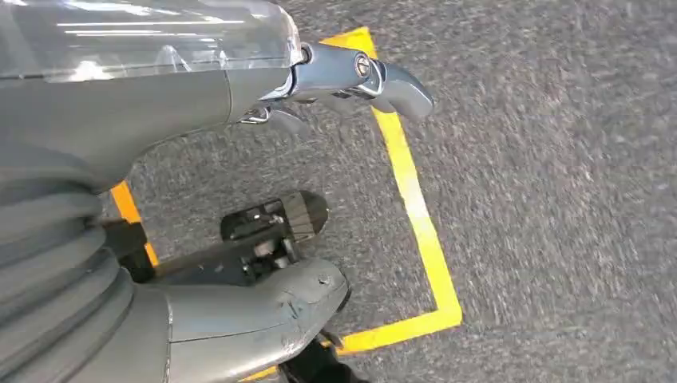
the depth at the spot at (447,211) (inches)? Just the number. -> 29.6
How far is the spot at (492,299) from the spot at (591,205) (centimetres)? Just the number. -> 29.7
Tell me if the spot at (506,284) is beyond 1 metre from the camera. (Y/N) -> N.
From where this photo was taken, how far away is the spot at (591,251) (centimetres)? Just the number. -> 74.5
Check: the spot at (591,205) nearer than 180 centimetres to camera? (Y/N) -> Y.
